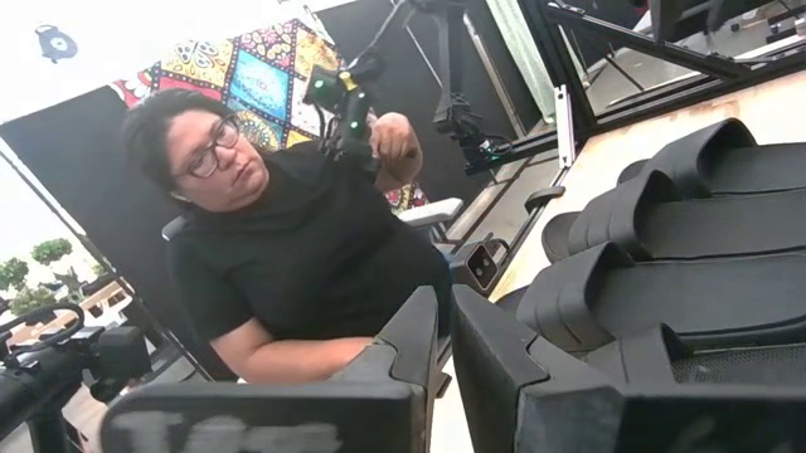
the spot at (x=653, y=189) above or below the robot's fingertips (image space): above
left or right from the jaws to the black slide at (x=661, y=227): right
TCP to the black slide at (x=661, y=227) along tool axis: 238 mm
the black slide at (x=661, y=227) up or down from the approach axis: down
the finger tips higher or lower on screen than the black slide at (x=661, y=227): lower
